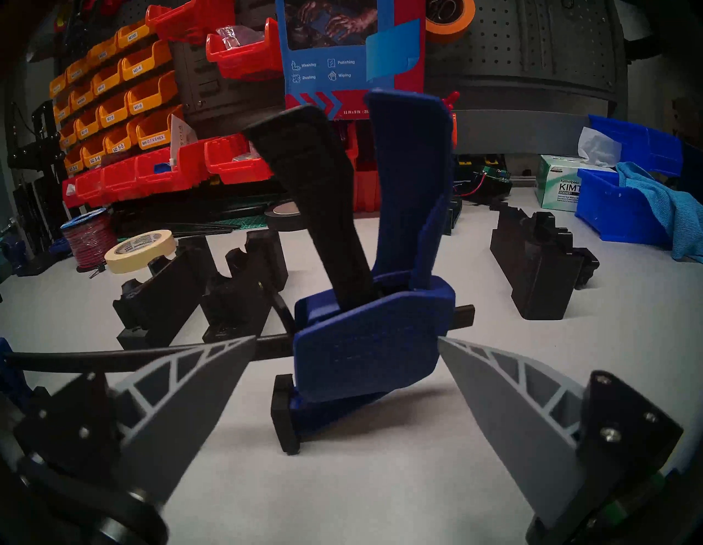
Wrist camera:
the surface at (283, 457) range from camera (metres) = 0.137
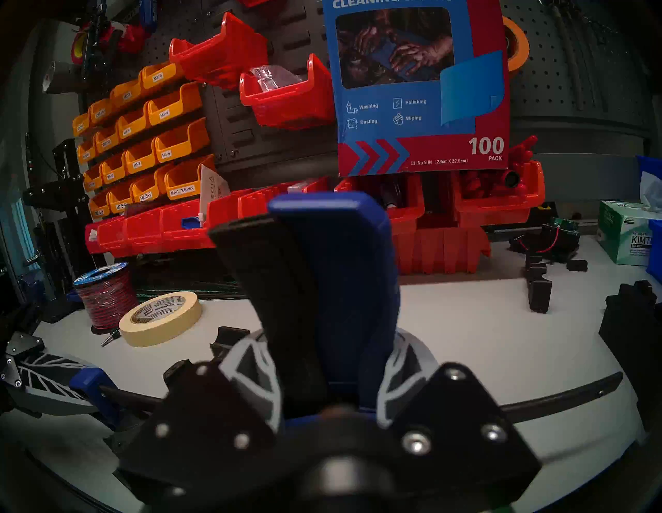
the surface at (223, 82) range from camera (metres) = 0.388
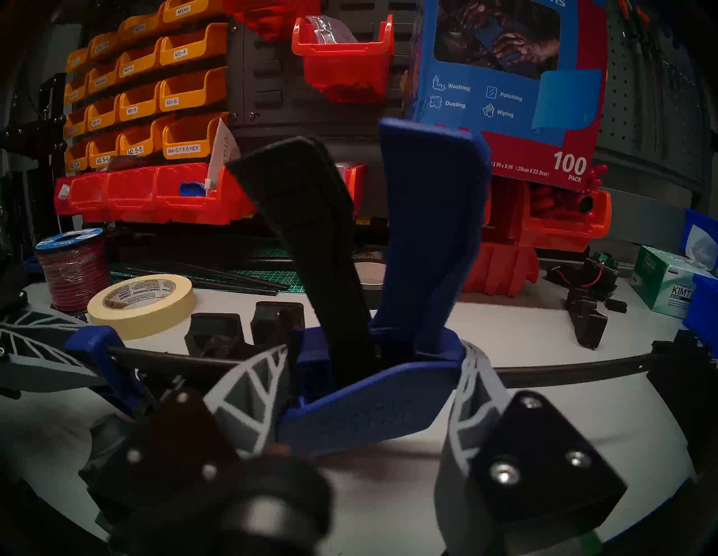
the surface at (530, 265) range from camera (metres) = 0.321
